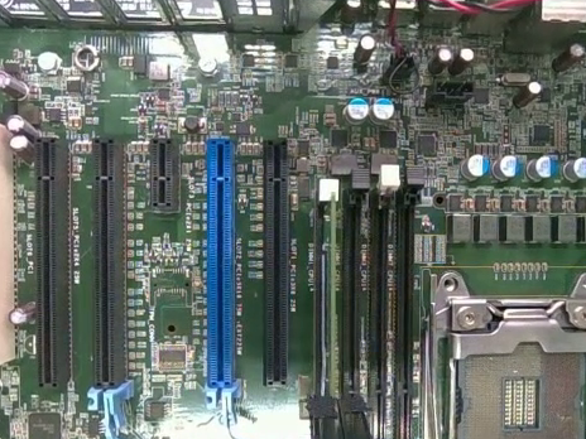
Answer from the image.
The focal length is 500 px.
What's the depth to pixel x=517, y=168 (cm)? Return JSON.
=> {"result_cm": 18.9}
what depth is pixel x=514, y=363 at
(in cm) Return JSON.
=> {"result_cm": 18.4}
Find the depth of pixel x=278, y=80. (in cm) Return JSON.
=> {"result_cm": 19.3}
Tell me the distance from the camera to pixel x=54, y=13. (in cm) Return JSON.
=> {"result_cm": 18.4}
What depth does the camera see pixel x=200, y=54 at (cm)? Return JSON.
=> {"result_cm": 19.3}
Tell me how far into the scene pixel x=273, y=276 sits, measured from the camera. (in cm) Return JSON.
=> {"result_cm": 18.7}
What's the depth to pixel x=472, y=266 (cm)? Return JSON.
=> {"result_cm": 18.9}
